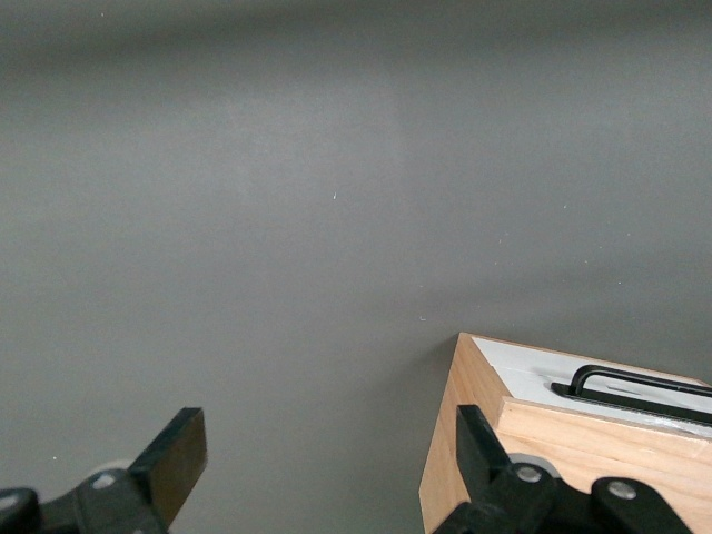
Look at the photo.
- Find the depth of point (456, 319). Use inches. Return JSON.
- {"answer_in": 23.5}
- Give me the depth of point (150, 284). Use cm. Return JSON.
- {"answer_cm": 60.0}
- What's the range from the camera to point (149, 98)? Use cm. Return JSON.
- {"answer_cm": 55.8}
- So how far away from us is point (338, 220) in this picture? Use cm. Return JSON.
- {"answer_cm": 57.8}
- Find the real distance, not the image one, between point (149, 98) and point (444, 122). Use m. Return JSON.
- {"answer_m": 0.385}
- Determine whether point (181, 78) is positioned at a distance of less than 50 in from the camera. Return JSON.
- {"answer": true}
